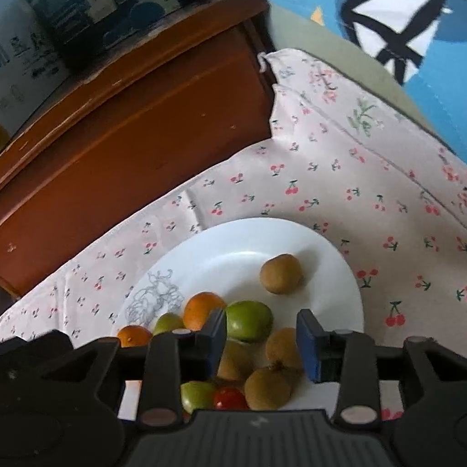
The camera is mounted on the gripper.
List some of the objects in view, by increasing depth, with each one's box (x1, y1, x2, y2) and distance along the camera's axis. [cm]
- brown kiwi fruit: [244, 367, 292, 410], 18.0 cm
- red tomato: [213, 387, 249, 410], 18.5 cm
- brown kiwi fruit: [265, 328, 303, 371], 18.9 cm
- green fruit: [180, 381, 216, 414], 19.3 cm
- brown kiwi fruit: [217, 340, 254, 382], 20.1 cm
- green fruit: [225, 301, 273, 342], 21.2 cm
- brown kiwi fruit: [260, 254, 303, 295], 23.0 cm
- orange fruit: [182, 292, 226, 331], 23.0 cm
- orange fruit: [117, 325, 152, 347], 23.7 cm
- green fruit: [153, 313, 185, 335], 24.5 cm
- white plate: [117, 218, 364, 418], 28.7 cm

